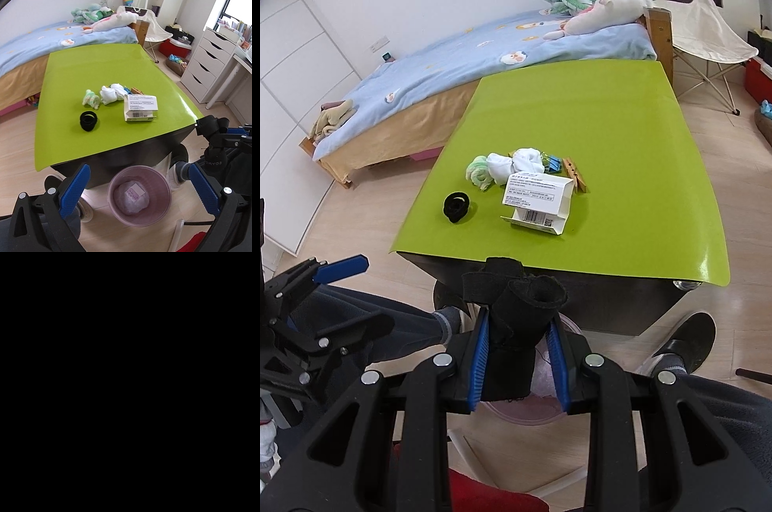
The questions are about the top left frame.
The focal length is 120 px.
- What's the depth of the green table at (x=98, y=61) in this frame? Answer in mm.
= 425
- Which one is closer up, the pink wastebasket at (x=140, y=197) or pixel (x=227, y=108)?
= pink wastebasket at (x=140, y=197)
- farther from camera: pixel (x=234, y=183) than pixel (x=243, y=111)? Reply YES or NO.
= NO
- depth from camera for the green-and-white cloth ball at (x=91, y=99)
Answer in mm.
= 263
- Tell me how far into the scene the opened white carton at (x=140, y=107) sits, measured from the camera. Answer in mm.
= 252
